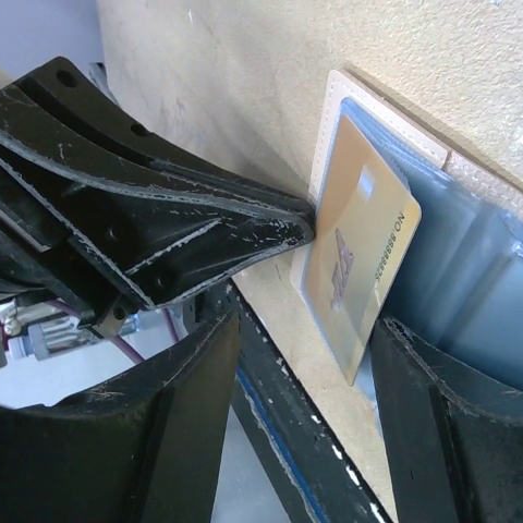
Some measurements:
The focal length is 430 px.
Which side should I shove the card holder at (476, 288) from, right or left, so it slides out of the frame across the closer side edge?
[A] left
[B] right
[A] left

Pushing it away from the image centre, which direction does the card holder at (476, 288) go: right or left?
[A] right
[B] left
[A] right

